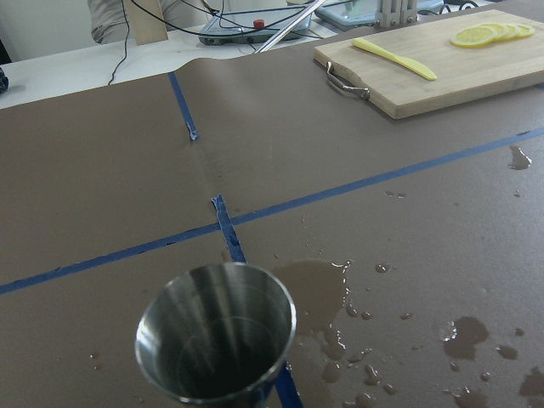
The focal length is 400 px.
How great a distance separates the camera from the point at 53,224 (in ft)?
1.160

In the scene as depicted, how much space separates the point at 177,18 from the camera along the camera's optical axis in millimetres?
1405

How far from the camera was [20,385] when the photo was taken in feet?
0.774

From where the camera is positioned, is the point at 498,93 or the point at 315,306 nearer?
the point at 315,306

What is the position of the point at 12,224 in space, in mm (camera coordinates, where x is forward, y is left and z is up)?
(360, 238, -17)

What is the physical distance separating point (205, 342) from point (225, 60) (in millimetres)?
568

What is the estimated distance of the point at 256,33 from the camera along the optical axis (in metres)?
1.014

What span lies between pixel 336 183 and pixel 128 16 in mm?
997

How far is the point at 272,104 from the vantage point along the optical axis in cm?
49.9

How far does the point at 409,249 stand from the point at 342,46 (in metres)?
0.407

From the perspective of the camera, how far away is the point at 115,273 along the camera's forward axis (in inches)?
11.81

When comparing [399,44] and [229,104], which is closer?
[229,104]

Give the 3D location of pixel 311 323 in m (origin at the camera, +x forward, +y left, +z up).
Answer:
(0.248, -0.024, -0.073)

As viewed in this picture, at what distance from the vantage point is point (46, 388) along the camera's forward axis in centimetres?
23.3

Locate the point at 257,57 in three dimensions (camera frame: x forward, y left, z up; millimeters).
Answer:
(640, 25, 241)

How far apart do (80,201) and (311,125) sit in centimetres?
25.3

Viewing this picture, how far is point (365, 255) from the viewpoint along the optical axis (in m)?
0.287

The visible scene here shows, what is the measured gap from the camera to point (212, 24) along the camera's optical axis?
111.9 centimetres

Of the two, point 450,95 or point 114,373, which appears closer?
point 114,373

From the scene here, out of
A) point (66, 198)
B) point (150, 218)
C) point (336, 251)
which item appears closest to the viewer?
point (336, 251)

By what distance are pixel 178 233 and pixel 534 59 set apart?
476 millimetres

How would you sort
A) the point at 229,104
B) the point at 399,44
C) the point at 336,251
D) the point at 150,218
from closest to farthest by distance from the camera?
1. the point at 336,251
2. the point at 150,218
3. the point at 229,104
4. the point at 399,44

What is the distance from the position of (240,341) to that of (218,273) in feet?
0.126
